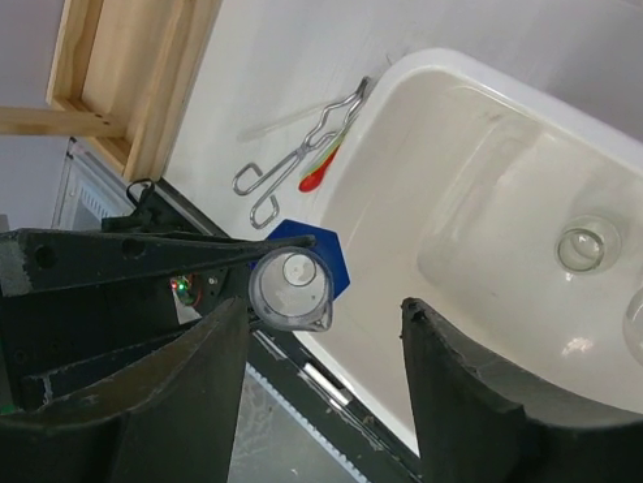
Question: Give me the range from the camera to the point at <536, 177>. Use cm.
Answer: 43.9cm

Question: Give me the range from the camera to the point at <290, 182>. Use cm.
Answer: 60.0cm

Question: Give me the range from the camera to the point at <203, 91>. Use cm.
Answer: 66.4cm

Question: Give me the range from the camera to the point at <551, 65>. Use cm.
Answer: 42.3cm

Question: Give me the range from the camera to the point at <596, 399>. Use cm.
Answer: 43.3cm

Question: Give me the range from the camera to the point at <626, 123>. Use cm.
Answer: 39.5cm

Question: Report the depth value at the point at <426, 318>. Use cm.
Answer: 12.1cm

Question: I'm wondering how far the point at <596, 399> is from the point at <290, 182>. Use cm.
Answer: 38.3cm

